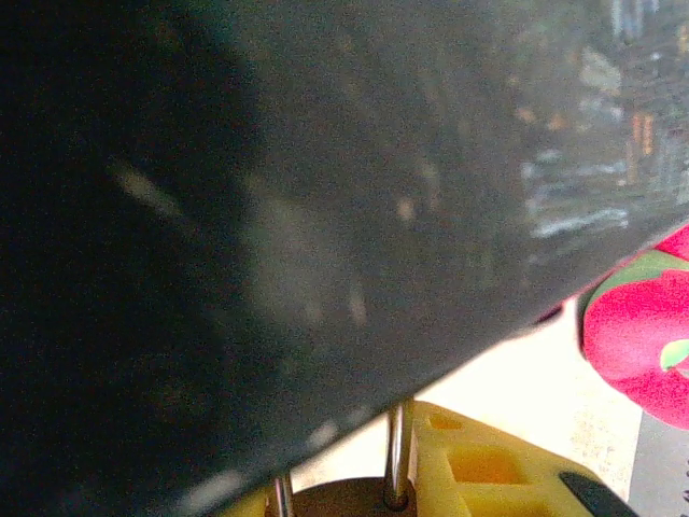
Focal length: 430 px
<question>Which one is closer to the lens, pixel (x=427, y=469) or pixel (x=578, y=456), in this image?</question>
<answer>pixel (x=427, y=469)</answer>
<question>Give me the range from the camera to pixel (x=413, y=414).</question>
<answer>0.081m</answer>
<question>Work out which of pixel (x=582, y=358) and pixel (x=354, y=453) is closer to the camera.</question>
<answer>pixel (x=354, y=453)</answer>
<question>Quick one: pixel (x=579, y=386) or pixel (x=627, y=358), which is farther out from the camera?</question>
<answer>pixel (x=579, y=386)</answer>
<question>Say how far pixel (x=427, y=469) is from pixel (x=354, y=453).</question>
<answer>0.088m</answer>
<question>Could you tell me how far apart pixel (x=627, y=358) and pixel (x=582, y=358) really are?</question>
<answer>0.042m</answer>
